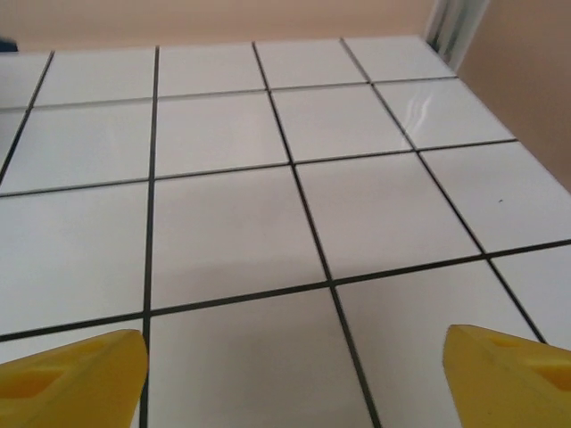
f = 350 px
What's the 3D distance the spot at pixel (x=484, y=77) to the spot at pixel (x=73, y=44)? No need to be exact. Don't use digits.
Forty-three centimetres

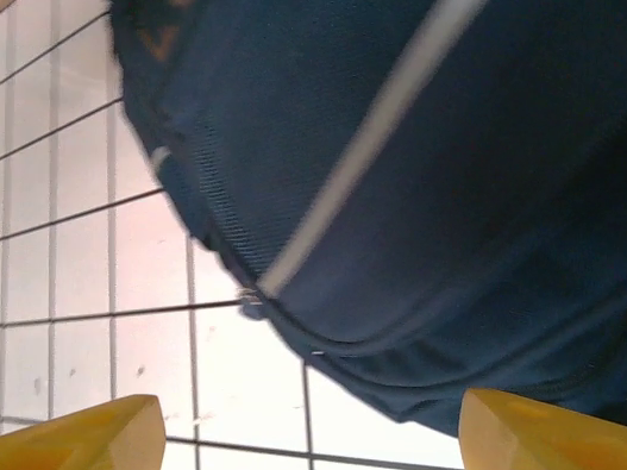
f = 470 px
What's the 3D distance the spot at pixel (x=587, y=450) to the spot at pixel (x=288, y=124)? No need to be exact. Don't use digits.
Sixteen centimetres

